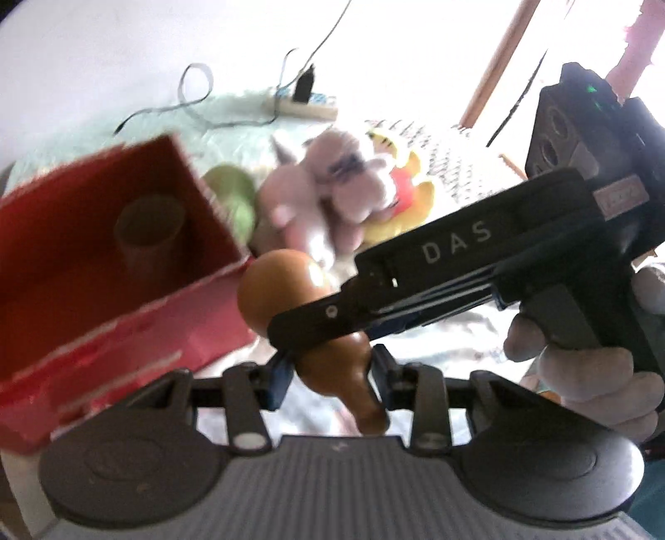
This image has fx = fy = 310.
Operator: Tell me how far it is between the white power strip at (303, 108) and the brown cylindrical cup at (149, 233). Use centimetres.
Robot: about 42.4 centimetres
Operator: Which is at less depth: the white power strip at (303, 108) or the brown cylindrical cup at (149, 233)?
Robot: the brown cylindrical cup
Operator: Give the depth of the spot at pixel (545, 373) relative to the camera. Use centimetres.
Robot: about 11.1 centimetres
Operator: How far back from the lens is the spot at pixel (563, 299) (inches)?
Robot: about 3.8 inches
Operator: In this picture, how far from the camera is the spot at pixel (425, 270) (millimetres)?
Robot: about 97 millimetres
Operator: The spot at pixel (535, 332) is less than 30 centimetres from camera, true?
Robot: yes
